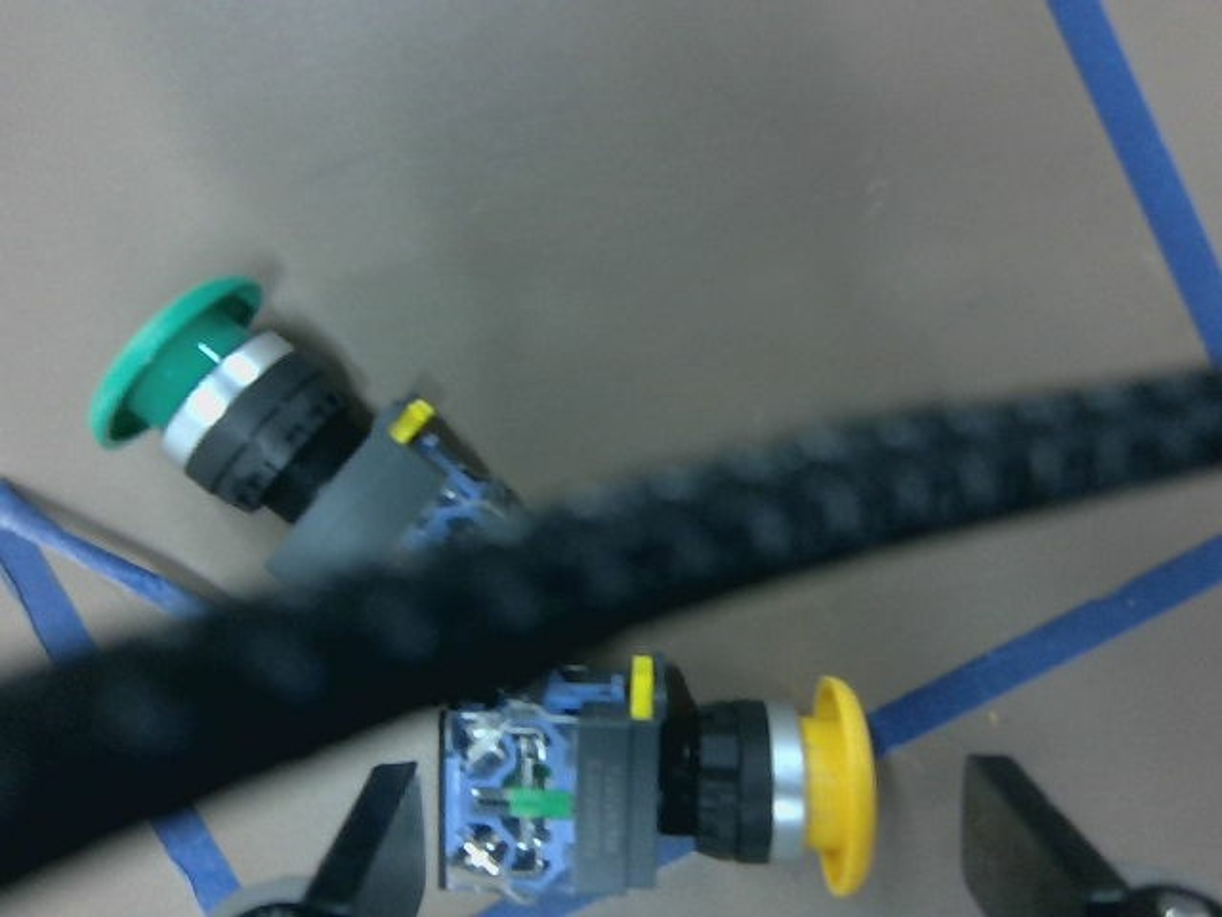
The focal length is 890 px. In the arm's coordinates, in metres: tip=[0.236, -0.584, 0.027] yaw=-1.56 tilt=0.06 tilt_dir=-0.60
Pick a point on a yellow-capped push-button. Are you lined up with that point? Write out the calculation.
Yellow-capped push-button: pixel (659, 784)
Going straight down, the gripper lands at: (684, 779)
Gap right in the image ≈ -0.005 m
Gap up in the image ≈ 0.000 m
Image right, in the arm's axes = (cos(yaw), sin(yaw)) = (cos(-1.56), sin(-1.56)) = (0.011, -1.000)
Image up, in the arm's axes = (-sin(yaw), cos(yaw)) = (1.000, 0.011)
Move = gap right × image right + gap up × image up = -0.005 × (0.011, -1.000) + 0.000 × (1.000, 0.011) = (0.000, 0.005) m
New position = tip + move = (0.236, -0.584) + (0.000, 0.005) = (0.236, -0.579) m
Length of the move = √(0.000² + 0.005²) = 0.005 m
Lined up (within 0.02 m)? 0.005 < 0.02, so yes
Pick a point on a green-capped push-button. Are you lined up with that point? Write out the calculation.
Green-capped push-button: pixel (251, 430)
Going straight down, the gripper lands at: (684, 779)
Gap right in the image ≈ -0.074 m
Gap up in the image ≈ 0.064 m
Image right, in the arm's axes = (cos(yaw), sin(yaw)) = (cos(-1.56), sin(-1.56)) = (0.011, -1.000)
Image up, in the arm's axes = (-sin(yaw), cos(yaw)) = (1.000, 0.011)
Move = gap right × image right + gap up × image up = -0.074 × (0.011, -1.000) + 0.064 × (1.000, 0.011) = (0.063, 0.075) m
New position = tip + move = (0.236, -0.584) + (0.063, 0.075) = (0.299, -0.509) m
Length of the move = √(0.063² + 0.075²) = 0.098 m
Lined up (within 0.02 m)? 0.098 ≥ 0.02, so no
